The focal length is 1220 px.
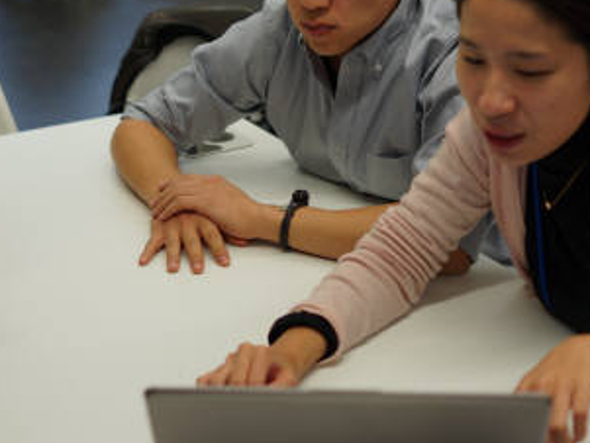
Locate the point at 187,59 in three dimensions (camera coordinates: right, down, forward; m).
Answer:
(-0.23, -0.34, 2.55)

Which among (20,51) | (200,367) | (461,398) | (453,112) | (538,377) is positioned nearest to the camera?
(461,398)

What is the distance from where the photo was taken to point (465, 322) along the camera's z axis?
155 centimetres

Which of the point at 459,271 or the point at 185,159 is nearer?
the point at 459,271

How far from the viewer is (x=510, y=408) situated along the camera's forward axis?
101 centimetres

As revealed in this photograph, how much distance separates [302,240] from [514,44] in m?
0.57

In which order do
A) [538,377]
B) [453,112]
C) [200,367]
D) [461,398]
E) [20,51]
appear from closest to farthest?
[461,398]
[538,377]
[200,367]
[453,112]
[20,51]

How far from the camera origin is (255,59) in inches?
80.3

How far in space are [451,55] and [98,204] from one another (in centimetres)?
60

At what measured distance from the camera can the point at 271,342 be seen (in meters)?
1.44

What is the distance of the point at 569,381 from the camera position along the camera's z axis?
117 centimetres

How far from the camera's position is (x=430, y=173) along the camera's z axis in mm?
1595

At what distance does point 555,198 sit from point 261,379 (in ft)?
1.35

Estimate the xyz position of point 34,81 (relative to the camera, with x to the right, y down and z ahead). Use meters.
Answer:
(-1.05, -0.57, 4.84)

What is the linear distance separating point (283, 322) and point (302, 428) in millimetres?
403

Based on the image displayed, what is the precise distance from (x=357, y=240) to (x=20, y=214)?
547 mm

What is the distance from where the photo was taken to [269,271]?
1709mm

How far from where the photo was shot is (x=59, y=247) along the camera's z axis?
5.83ft

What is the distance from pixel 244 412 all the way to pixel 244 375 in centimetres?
30

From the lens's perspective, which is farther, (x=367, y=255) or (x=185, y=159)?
(x=185, y=159)

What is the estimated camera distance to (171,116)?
2070 mm

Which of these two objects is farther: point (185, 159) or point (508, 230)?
point (185, 159)

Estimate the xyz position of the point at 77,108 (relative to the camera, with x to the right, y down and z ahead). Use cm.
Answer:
(-82, -42, 452)
